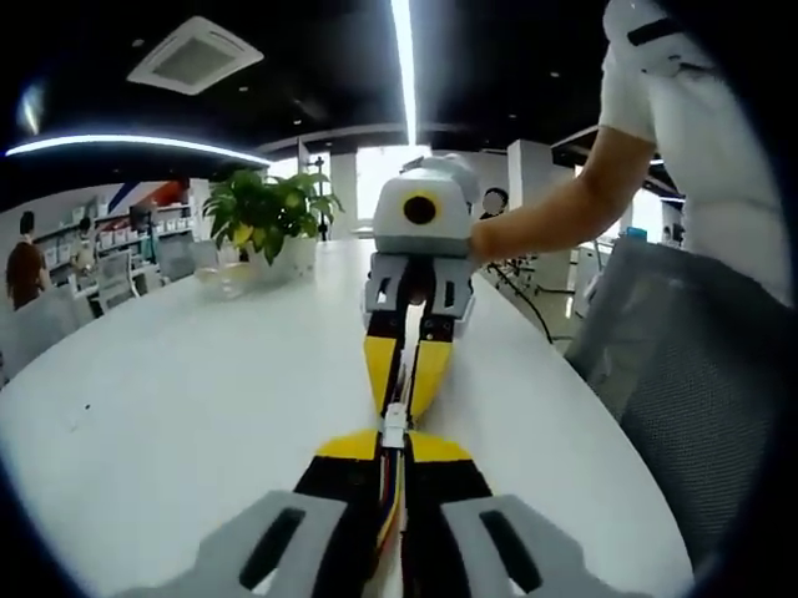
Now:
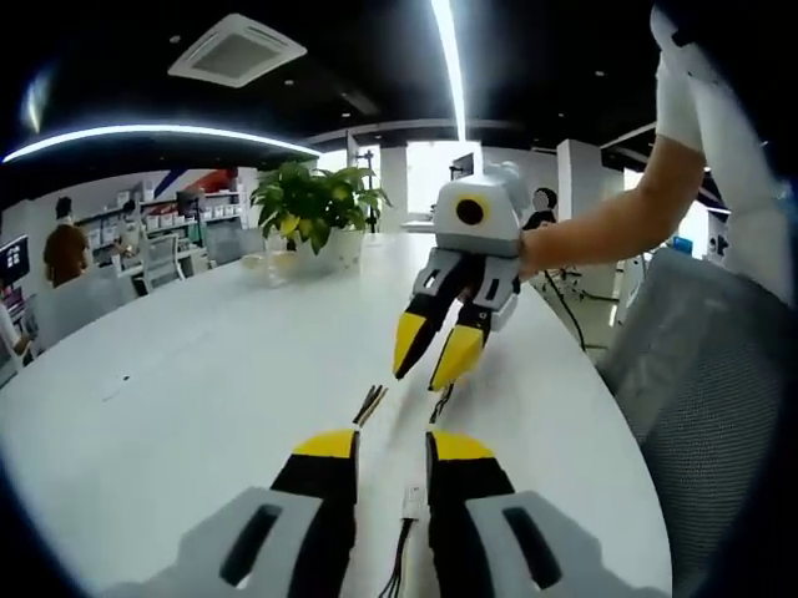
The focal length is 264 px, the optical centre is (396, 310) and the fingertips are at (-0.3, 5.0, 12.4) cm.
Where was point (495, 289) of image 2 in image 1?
[452, 294]
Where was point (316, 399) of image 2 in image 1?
[286, 412]
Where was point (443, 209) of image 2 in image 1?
[388, 209]
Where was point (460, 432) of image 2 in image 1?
[437, 434]
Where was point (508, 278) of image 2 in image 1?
[462, 280]
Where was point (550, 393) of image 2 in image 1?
[521, 388]
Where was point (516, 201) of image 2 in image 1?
[467, 194]
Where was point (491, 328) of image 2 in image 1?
[455, 335]
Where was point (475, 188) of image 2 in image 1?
[423, 183]
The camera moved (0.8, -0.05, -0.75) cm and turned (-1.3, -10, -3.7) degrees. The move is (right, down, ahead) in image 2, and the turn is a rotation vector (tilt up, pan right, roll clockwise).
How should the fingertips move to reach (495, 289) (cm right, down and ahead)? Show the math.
Match in image 1: (452, 294)
Lens distortion: too large to triangulate
Depth ≈ 19.7 cm
Right of the camera ≈ 7.8 cm
Down from the camera ≈ -1.6 cm
From the fingertips = (right, down, depth) - fingertips = (7.8, -1.6, 19.7) - (-0.3, 5.0, 12.4) = (8.1, -6.6, 7.3) cm
Between the fingers? no
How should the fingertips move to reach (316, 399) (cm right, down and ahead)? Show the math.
Match in image 1: (286, 412)
Lens distortion: too large to triangulate
Depth ≈ 23.0 cm
Right of the camera ≈ -7.5 cm
Down from the camera ≈ 8.4 cm
From the fingertips = (right, down, depth) - fingertips = (-7.5, 8.4, 23.0) - (-0.3, 5.0, 12.4) = (-7.2, 3.4, 10.6) cm
Between the fingers? no
